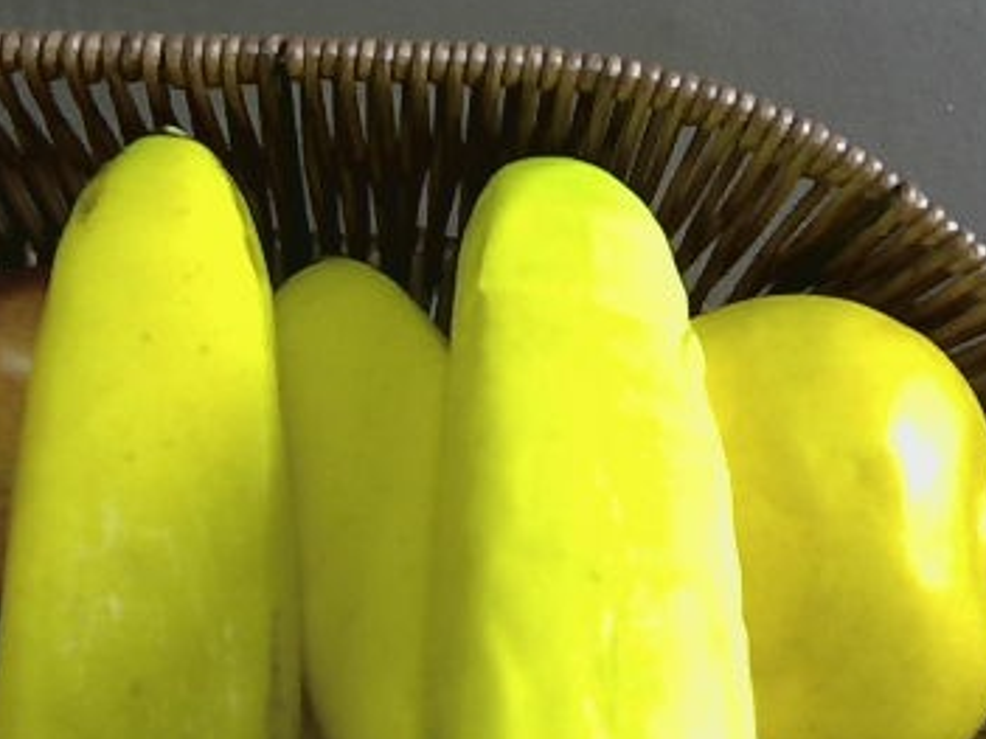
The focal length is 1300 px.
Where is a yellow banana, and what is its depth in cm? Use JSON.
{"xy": [141, 734], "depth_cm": 15.9}
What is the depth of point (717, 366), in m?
0.199
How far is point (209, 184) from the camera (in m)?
0.201
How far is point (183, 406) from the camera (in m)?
0.178
